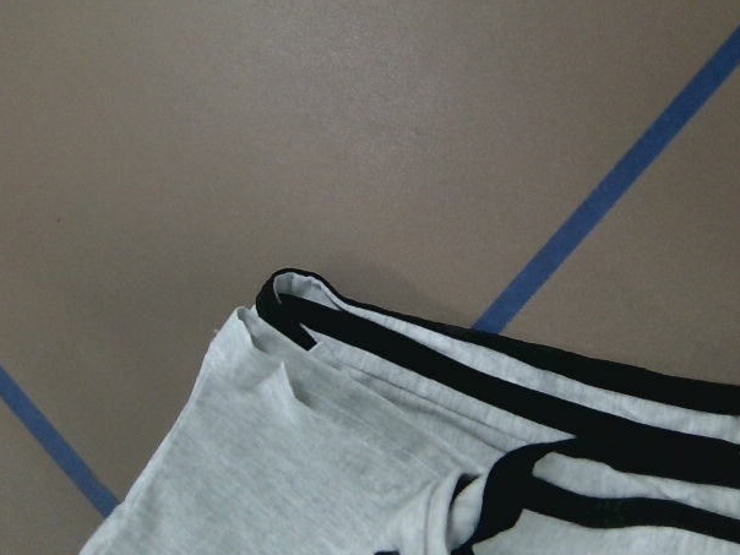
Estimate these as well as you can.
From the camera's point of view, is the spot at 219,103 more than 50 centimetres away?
No.

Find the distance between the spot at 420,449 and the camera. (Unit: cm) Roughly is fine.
Approximately 22 centimetres.

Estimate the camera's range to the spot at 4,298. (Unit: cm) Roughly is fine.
Approximately 27 centimetres.

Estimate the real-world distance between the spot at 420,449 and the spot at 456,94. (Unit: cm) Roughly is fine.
Approximately 15 centimetres.

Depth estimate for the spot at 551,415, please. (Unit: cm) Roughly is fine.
Approximately 22 centimetres.

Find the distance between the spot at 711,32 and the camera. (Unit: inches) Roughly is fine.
Approximately 9 inches.

